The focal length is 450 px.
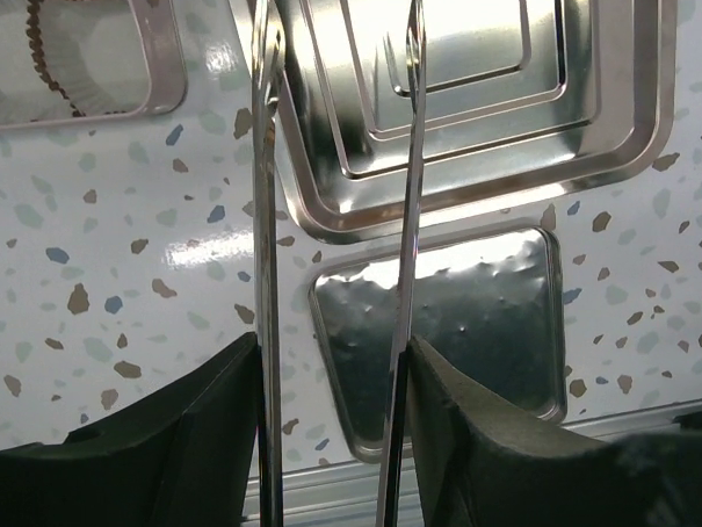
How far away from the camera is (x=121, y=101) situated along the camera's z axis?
282mm

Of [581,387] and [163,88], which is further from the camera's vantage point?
[581,387]

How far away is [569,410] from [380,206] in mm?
247

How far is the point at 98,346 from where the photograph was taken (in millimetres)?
353

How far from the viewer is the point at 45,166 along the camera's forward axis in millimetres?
303

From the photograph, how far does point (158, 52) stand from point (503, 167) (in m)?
0.224

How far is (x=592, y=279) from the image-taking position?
34.1 cm

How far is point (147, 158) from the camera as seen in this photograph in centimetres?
30.3

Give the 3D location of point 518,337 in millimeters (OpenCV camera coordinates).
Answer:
(132, 58, 355)

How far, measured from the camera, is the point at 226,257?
0.328 metres

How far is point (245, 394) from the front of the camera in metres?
0.120

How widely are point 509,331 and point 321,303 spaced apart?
5.87 inches

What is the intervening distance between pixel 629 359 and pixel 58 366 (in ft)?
1.519

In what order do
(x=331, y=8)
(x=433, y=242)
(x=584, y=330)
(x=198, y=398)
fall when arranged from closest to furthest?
(x=198, y=398) < (x=331, y=8) < (x=433, y=242) < (x=584, y=330)

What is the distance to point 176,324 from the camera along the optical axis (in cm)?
34.7

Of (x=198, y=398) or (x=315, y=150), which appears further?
(x=315, y=150)

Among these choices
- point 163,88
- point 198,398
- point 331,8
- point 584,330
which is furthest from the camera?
point 584,330

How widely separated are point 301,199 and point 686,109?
0.266m

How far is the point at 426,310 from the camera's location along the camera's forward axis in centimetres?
34.6

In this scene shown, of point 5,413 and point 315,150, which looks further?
point 5,413

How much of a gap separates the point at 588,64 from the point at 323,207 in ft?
0.643

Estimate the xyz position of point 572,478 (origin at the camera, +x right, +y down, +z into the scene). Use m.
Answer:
(0.021, 0.020, 0.042)

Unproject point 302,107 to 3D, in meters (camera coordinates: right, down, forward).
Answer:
(-0.031, -0.101, 0.293)
